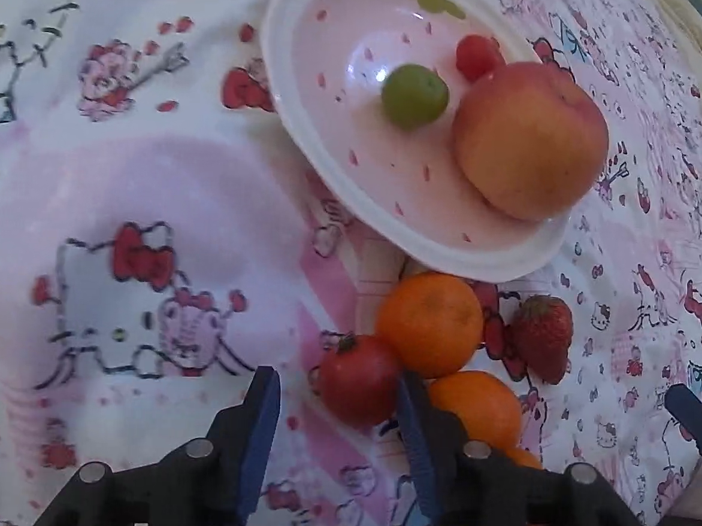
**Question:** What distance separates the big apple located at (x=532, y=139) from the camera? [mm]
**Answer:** Its depth is about 128 millimeters.

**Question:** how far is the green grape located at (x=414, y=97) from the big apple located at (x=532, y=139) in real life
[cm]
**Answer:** About 5.5 centimeters, straight-line.

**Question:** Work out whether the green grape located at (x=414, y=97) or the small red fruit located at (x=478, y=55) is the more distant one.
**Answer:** It's the small red fruit.

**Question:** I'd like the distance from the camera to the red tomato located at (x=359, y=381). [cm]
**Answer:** About 11.9 centimeters.

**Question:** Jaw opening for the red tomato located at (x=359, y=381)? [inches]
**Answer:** Something like 1.1 inches.

